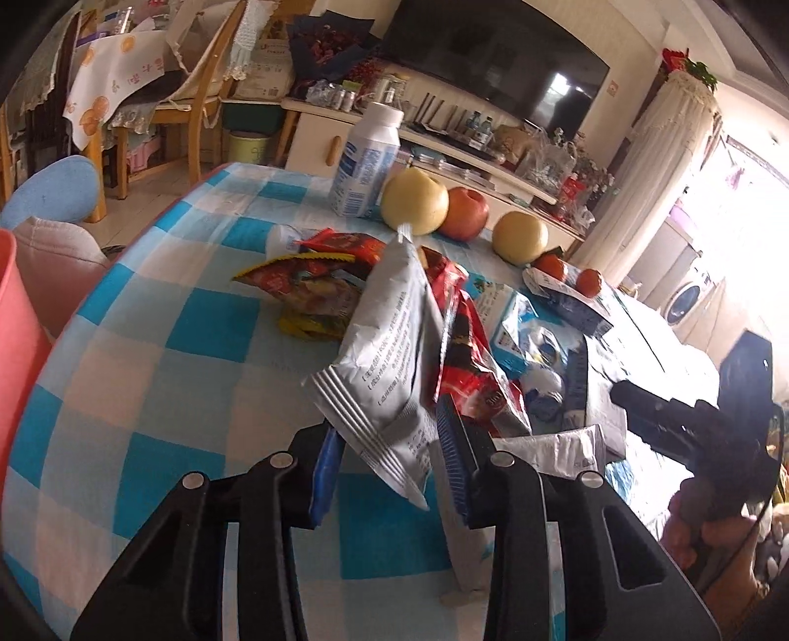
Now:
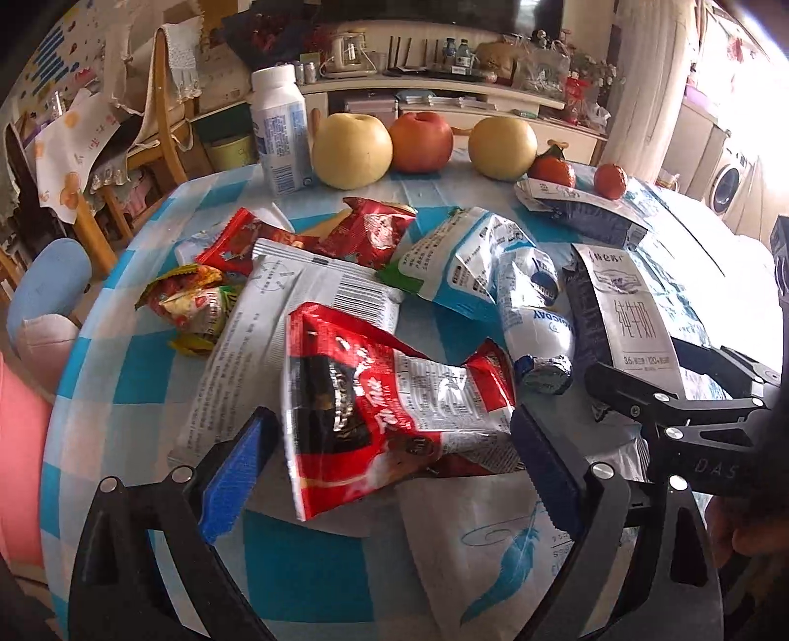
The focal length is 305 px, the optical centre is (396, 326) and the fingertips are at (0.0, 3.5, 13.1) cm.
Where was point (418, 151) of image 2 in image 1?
[463, 222]
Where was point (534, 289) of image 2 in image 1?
[541, 354]
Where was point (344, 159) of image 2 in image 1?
[415, 210]
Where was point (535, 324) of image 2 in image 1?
[540, 371]
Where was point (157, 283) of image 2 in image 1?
[292, 259]
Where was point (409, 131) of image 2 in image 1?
[460, 204]
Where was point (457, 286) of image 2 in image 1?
[502, 346]
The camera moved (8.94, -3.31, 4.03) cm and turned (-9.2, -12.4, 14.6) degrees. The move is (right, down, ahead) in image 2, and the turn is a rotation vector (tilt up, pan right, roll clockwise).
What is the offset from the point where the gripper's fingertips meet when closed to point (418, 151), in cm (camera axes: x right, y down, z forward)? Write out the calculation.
Match in image 1: (463, 222)
Lens distortion: large, but it mostly cancels out here
Corrected for the turn = (463, 222) rotated by (9.2, 12.4, -14.6) degrees = (504, 129)
Disparity in x = 504 - 418 = 86 px
Pixels from centre = 504 - 396 = 108 px
Depth = (focal length * move right - pixels from centre * move ahead) / disparity = (305 * 8.94 - 108 * 4.03) / 86 = (2726.7 - 435.24) / 86 = 2291.46 / 86 = 26.6 cm
Right of the camera ≈ 2.2 cm
Down from the camera ≈ -17.4 cm
From the fingertips = (right, down, depth) - fingertips = (2.2, -17.4, 26.6) - (0.0, 3.5, 13.1) = (2.2, -20.9, 13.5) cm
Is that point where the fingertips would close? no
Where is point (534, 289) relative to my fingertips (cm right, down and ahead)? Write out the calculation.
Match in image 1: (541, 354)
Lens distortion: too large to triangulate
Depth ≈ 17.0 cm
Right of the camera ≈ 8.4 cm
Down from the camera ≈ -2.2 cm
From the fingertips = (right, down, depth) - fingertips = (8.4, -2.2, 17.0) - (0.0, 3.5, 13.1) = (8.4, -5.7, 3.9) cm
Is that point where the fingertips would close? no
